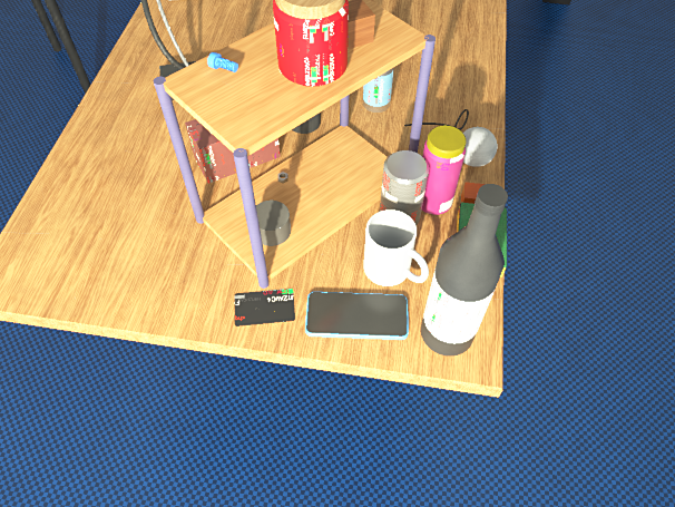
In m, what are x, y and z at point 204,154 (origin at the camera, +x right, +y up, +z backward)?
(-0.209, 0.156, -0.953)

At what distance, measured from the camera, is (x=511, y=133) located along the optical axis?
1.946 m

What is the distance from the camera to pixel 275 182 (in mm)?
995

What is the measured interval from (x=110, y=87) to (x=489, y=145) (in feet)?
2.321

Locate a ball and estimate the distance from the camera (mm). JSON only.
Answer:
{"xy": [479, 146], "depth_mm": 979}

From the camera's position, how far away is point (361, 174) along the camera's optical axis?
1005 millimetres

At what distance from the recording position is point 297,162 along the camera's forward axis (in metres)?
1.020

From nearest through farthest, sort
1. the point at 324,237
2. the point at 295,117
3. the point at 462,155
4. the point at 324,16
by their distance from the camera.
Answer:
the point at 324,16, the point at 295,117, the point at 462,155, the point at 324,237

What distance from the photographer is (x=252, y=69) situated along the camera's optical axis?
74.8 cm

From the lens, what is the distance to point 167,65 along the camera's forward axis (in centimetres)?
113.4

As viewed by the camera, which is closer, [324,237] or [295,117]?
[295,117]

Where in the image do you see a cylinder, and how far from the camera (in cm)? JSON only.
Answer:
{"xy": [273, 222], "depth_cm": 89.7}

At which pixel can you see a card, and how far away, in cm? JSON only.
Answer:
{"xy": [264, 306], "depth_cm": 87.5}

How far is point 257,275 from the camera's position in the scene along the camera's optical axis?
0.870 metres

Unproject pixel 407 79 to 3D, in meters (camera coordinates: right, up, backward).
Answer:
(0.135, 0.336, -1.158)

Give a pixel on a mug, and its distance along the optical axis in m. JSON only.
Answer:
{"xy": [391, 261], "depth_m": 0.841}

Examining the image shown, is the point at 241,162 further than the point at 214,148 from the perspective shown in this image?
No

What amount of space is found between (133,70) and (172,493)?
0.886 metres

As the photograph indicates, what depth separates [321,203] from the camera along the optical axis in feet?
3.181

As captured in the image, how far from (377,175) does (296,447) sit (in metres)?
0.699

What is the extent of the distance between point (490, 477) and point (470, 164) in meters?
0.737
